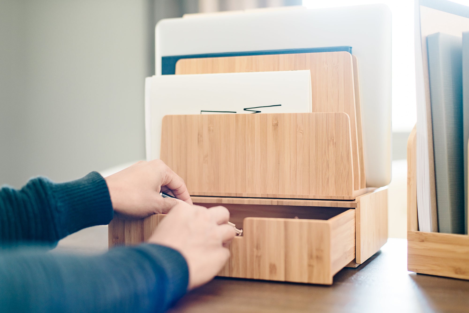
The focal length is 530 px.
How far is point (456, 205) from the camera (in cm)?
63.7
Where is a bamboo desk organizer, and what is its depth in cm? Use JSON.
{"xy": [274, 193], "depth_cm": 66.4}
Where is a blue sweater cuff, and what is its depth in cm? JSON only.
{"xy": [82, 203], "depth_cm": 57.7}
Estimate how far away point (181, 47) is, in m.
0.82
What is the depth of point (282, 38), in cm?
76.8
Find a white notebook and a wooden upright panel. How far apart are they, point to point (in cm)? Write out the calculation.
White notebook: at (222, 96), depth ≈ 72.1 cm
Wooden upright panel: at (261, 155), depth ≈ 66.8 cm
Difference across the image ≈ 9.5 cm
Depth difference = 72.1 − 66.8 = 5.3 cm
Distance = √(difference across the image² + depth difference²) = √(9.5² + 5.3²) = 10.9 cm
